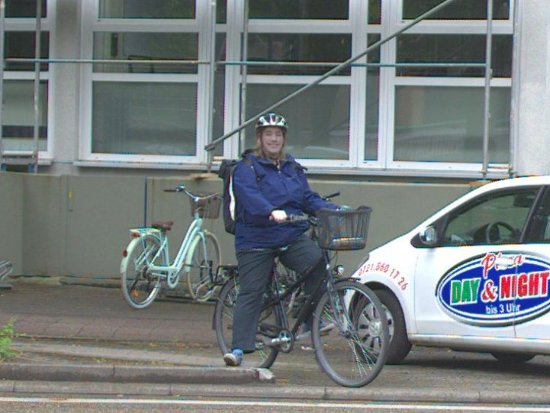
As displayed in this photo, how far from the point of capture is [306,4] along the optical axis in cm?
3333

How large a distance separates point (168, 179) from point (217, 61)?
1.34 meters

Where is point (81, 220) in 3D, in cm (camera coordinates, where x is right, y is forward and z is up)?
(-204, 2781, -14)

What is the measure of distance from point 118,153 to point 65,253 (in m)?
1.59

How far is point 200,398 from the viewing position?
16944 mm

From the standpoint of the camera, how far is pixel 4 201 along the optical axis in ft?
90.8

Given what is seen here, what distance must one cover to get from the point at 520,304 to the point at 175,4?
12531 mm

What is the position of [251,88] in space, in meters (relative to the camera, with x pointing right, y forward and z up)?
(-0.25, 28.23, 1.26)

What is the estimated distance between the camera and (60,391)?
17004mm

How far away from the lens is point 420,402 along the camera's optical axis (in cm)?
1697

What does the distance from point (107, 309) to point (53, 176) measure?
3506mm

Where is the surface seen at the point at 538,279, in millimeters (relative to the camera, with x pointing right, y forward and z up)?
(1873, 18544, -514)

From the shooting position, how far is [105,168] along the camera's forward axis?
29.0 m

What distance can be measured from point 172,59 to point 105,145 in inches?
64.8

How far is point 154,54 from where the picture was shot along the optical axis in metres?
30.1

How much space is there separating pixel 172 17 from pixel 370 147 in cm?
386

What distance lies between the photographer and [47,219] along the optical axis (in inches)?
1100

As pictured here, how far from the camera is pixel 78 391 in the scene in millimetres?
16997
